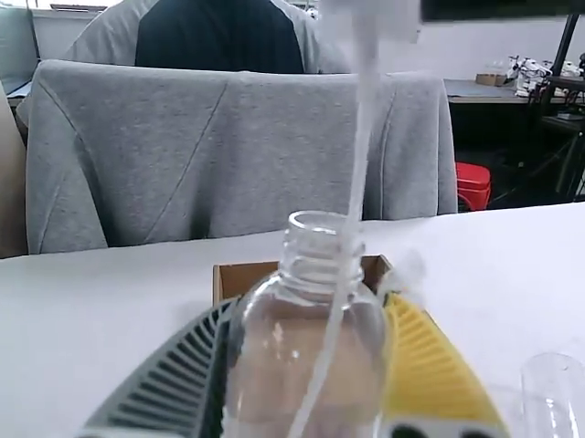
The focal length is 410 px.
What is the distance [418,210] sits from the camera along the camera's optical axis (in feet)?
1.866

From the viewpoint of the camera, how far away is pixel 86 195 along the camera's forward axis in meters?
0.461

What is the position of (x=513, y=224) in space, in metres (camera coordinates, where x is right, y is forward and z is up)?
(0.298, 0.562, -0.004)

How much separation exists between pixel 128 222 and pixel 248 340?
424 mm

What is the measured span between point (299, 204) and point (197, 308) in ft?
0.631

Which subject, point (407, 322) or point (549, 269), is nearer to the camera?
point (407, 322)

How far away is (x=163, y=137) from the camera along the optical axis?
443mm

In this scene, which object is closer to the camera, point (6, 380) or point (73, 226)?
point (6, 380)

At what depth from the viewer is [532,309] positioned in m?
0.397

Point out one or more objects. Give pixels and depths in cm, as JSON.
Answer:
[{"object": "upright bottle", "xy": [292, 338], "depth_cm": 10.8}, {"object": "box", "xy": [228, 278], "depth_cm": 36.6}]

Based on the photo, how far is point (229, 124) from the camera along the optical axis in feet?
1.472

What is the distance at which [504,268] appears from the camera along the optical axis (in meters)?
0.464

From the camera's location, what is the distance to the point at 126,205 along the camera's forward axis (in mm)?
480

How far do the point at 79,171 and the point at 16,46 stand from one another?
54.72 inches

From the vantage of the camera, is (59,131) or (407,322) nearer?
(407,322)

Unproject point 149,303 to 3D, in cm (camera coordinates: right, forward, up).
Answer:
(-14.0, 40.2, -8.0)

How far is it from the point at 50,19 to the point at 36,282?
5.295ft

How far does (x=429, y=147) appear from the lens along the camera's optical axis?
0.529 metres
